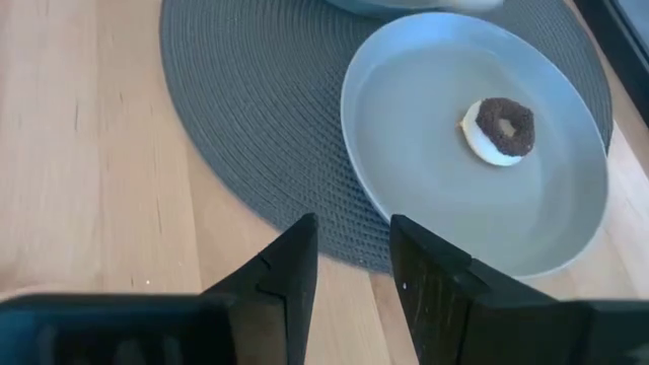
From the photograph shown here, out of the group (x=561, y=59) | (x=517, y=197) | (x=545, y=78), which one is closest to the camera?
(x=517, y=197)

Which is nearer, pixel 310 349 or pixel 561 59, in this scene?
pixel 310 349

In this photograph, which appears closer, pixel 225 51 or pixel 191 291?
pixel 191 291

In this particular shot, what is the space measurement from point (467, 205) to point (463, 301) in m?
0.17

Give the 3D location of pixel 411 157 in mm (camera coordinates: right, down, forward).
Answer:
(60, -17, 223)

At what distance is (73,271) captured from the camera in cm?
16.4

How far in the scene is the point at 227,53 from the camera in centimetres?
22.6

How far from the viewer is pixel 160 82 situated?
0.689ft

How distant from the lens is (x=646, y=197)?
261 mm

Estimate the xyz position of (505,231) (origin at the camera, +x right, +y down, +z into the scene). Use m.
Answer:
(0.121, 0.032, 0.216)

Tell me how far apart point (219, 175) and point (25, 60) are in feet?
0.45

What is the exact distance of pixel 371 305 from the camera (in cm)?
18.8

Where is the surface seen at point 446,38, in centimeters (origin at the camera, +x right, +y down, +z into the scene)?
(9.9, -11.6, 26.1)

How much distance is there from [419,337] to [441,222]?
134 millimetres

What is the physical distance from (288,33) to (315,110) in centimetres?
6.6

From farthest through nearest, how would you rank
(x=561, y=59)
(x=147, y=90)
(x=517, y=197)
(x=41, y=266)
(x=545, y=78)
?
(x=561, y=59)
(x=545, y=78)
(x=517, y=197)
(x=147, y=90)
(x=41, y=266)

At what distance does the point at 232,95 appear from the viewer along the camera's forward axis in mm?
215

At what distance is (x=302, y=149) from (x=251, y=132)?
0.03 m

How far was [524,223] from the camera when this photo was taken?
221 millimetres

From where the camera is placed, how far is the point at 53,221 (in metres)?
0.17

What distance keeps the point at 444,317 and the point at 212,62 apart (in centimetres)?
21.3

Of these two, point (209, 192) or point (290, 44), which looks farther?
point (290, 44)

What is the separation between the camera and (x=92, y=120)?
193 millimetres
